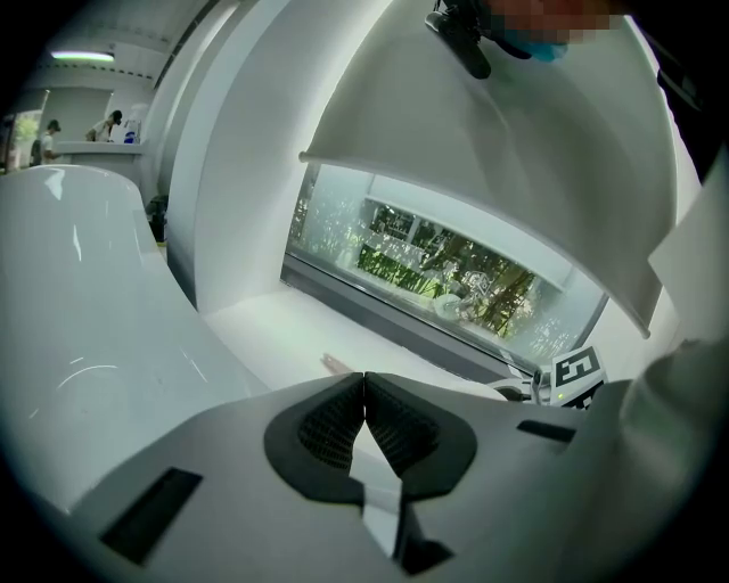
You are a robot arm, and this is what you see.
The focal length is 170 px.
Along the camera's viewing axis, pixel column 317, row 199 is 65.7 centimetres out.
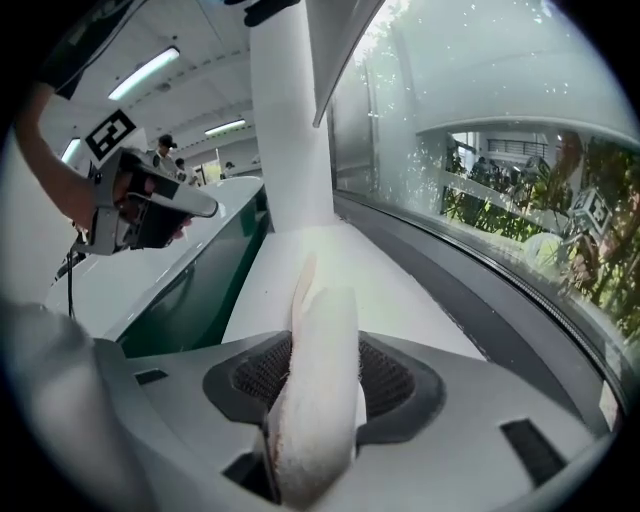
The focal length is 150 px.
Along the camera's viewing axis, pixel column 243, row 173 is 129.1 centimetres out.
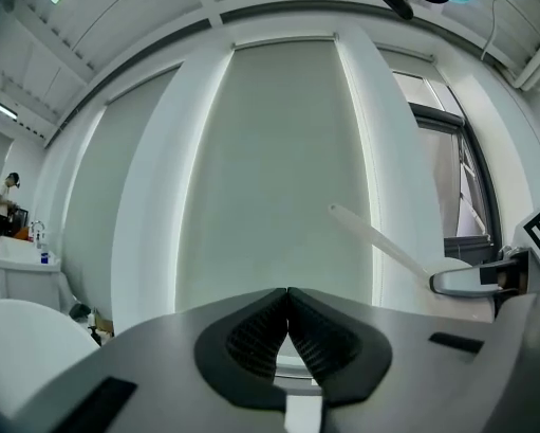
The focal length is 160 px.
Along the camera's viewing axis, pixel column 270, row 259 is 57.7 centimetres out.
